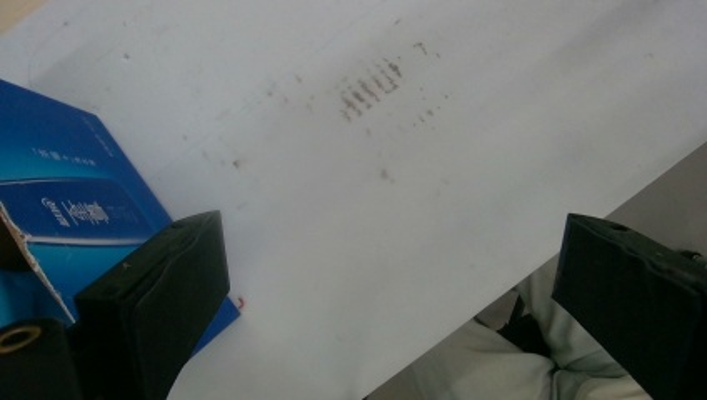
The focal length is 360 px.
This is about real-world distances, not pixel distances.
Between the spot at pixel column 556, row 85 and the spot at pixel column 269, row 384, what's the distance? 403 millimeters.
Estimate, in the real 3D scene, the distance from the spot at pixel column 422, row 327 to the spot at pixel column 464, row 215. 115 millimeters.
What's the camera depth reading for the spot at pixel column 422, row 327? 348 millimeters.
Between the spot at pixel column 584, row 360 and the spot at pixel column 464, row 215, which is nearer the lens? The spot at pixel column 464, row 215.
What's the distance to the spot at pixel column 556, row 85 from the camera position? 350 millimeters.
Of the two, the spot at pixel column 531, row 347 and the spot at pixel column 269, row 384, which one is farther back? The spot at pixel column 531, row 347.
How far is the spot at pixel column 476, row 197 from where the picture was taken? 350 millimeters.
Give the 3D distance separating the spot at pixel column 584, row 360 and the spot at pixel column 531, row 347. 82 millimeters.
